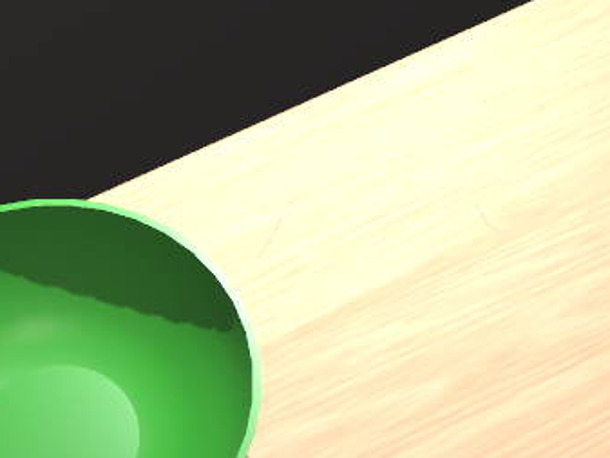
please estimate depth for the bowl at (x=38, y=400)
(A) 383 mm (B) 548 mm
(B) 548 mm
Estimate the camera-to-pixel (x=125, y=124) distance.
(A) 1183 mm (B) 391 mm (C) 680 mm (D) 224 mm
(C) 680 mm
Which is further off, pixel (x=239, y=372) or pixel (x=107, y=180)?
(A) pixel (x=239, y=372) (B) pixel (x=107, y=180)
(B) pixel (x=107, y=180)
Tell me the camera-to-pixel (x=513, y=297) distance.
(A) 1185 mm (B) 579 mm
(B) 579 mm
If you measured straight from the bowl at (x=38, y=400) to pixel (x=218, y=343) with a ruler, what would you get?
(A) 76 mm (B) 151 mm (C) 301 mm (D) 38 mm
(A) 76 mm
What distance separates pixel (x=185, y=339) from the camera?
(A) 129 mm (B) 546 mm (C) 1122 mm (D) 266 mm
(B) 546 mm
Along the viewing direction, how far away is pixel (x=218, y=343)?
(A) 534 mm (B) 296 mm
(A) 534 mm
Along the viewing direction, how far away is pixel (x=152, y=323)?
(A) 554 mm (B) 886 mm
(A) 554 mm
